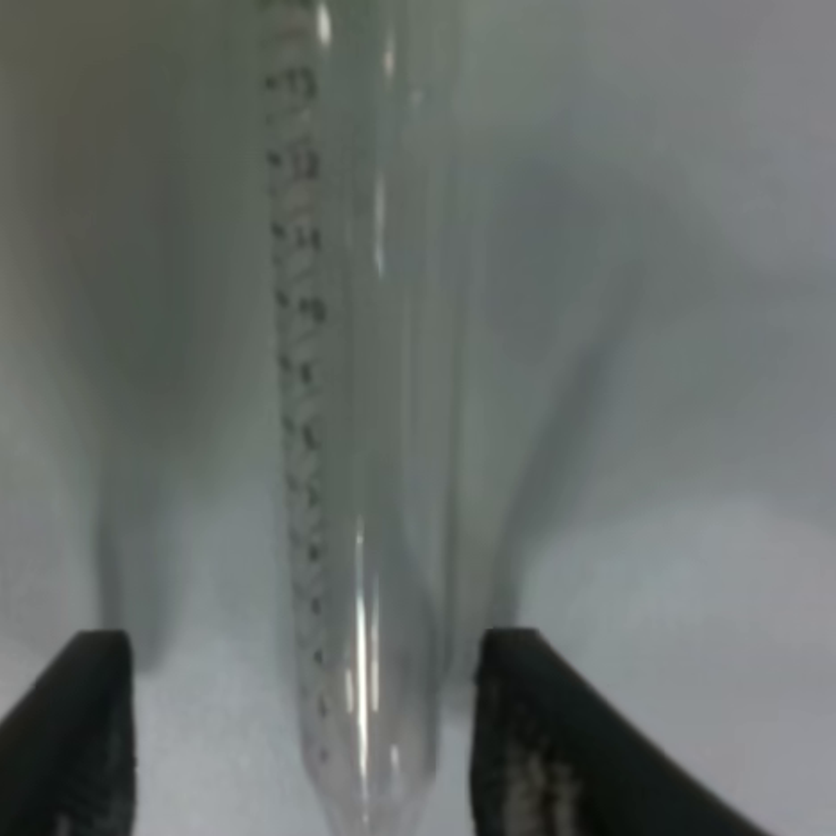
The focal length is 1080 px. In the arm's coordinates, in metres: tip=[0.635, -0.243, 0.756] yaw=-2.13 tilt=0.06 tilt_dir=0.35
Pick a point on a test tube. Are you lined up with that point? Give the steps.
Test tube: pixel (358, 445)
Where the gripper would land: (291, 657)
Offset right in the image ≈ 0.006 m
Offset up in the image ≈ 0.028 m
Image right, in the arm's axes = (cos(yaw), sin(yaw)) = (cos(-2.13), sin(-2.13)) = (-0.531, -0.848)
Image up, in the arm's axes = (-sin(yaw), cos(yaw)) = (0.848, -0.531)
Move = offset right × image right + offset up × image up = 0.006 × (-0.531, -0.848) + 0.028 × (0.848, -0.531) = (0.021, -0.020) m
New position = tip + move = (0.635, -0.243) + (0.021, -0.020) = (0.656, -0.263) m
Distance to move = √(0.021² + (-0.020)²) = 0.029 m
Lined up (within 0.02 m)? 0.029 ≥ 0.02, so no
